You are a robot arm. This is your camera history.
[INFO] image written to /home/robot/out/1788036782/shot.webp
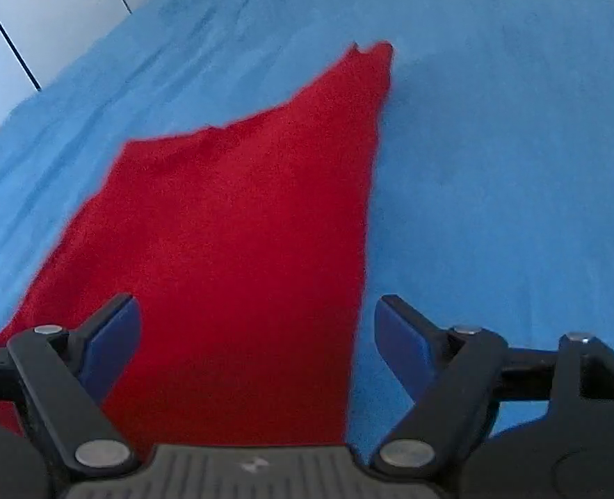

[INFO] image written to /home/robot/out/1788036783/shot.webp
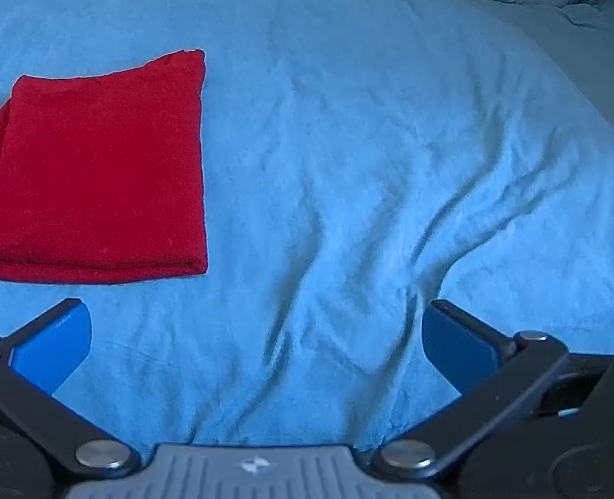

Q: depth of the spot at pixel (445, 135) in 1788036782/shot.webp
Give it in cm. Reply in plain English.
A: The distance from the camera to the spot at pixel (445, 135) in 1788036782/shot.webp is 27.7 cm.
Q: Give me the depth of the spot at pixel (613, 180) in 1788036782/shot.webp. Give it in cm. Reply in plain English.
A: The camera's distance to the spot at pixel (613, 180) in 1788036782/shot.webp comes out to 20.2 cm.
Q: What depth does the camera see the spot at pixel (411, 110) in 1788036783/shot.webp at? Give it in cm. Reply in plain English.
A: From the lens, the spot at pixel (411, 110) in 1788036783/shot.webp is about 56.6 cm away.
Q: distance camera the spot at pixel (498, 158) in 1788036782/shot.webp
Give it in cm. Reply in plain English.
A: Along the camera's viewing axis, the spot at pixel (498, 158) in 1788036782/shot.webp is 24.5 cm out.
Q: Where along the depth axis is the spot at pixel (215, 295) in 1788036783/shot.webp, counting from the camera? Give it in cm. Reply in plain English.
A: The depth at the spot at pixel (215, 295) in 1788036783/shot.webp is 38.4 cm.
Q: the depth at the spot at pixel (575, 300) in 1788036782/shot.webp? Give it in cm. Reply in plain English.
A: From the lens, the spot at pixel (575, 300) in 1788036782/shot.webp is about 17.1 cm away.
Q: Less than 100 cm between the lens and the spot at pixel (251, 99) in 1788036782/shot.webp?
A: yep
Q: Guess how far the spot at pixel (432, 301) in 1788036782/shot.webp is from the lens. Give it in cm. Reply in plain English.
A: The camera sees the spot at pixel (432, 301) in 1788036782/shot.webp at a depth of 19.9 cm.
